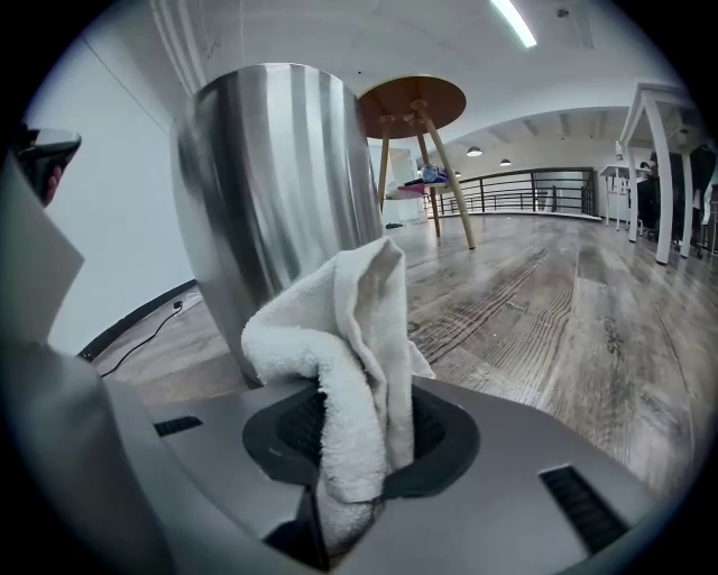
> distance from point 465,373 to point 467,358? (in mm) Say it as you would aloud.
Twenty-one millimetres.
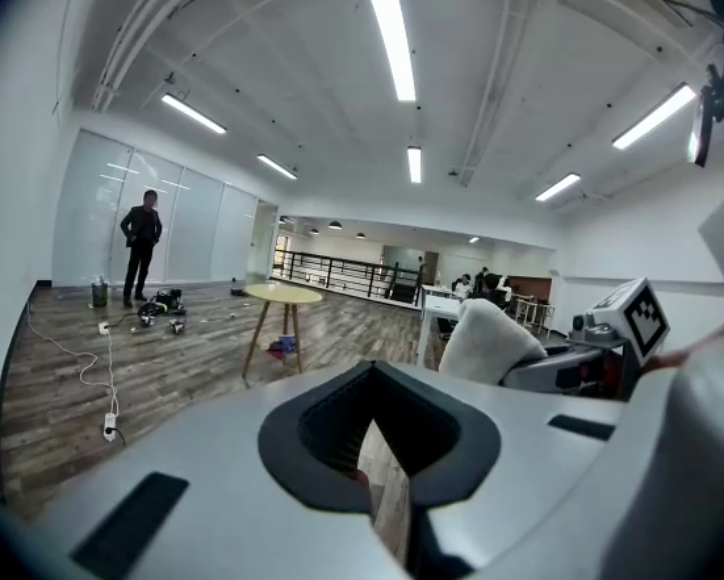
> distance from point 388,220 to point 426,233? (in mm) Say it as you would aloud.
One thousand five hundred thirty-one millimetres.
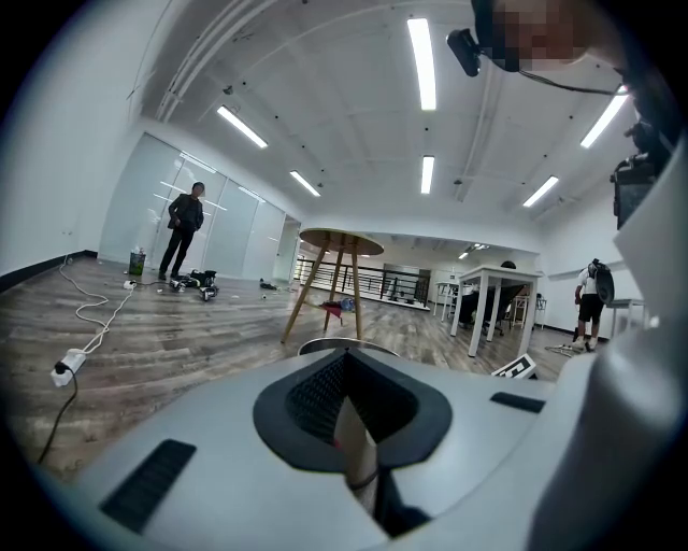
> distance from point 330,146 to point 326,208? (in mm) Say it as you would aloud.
Two thousand four hundred forty-four millimetres.
